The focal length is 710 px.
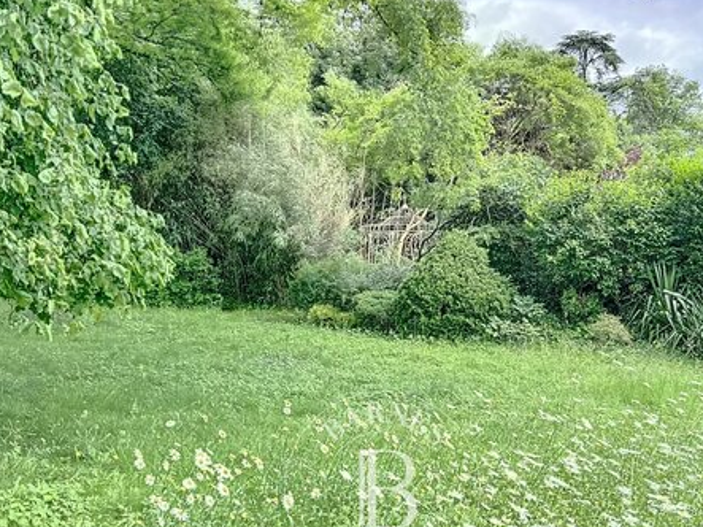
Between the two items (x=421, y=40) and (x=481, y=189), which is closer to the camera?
(x=421, y=40)

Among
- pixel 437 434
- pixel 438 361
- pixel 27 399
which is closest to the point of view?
pixel 437 434

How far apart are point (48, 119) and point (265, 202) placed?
798 centimetres

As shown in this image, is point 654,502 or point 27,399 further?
point 27,399

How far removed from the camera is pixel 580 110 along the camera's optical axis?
51.6 feet

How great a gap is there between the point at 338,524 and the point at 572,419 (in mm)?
2204

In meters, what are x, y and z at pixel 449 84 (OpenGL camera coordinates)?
(1.09, 1.97, -7.74)

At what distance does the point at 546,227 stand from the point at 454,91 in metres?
2.45

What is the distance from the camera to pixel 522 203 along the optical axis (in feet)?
32.7

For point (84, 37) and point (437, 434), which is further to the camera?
point (437, 434)

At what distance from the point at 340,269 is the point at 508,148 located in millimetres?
7221

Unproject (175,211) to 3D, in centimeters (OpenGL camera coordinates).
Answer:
(-294, 86, -1195)

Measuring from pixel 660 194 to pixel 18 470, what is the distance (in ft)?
26.0

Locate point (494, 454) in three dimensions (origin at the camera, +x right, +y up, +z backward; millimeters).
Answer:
(679, -908, -3317)

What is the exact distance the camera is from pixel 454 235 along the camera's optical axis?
348 inches

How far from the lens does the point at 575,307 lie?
8732 mm

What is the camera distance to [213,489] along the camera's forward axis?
3.13 m

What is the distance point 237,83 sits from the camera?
10.6m

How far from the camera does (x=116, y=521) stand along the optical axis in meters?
2.85

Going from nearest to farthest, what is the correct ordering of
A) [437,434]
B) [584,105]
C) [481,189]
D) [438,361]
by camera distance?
[437,434], [438,361], [481,189], [584,105]

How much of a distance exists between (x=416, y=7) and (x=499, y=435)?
4549 mm

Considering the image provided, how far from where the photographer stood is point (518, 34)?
1788cm

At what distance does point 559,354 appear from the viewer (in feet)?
24.0
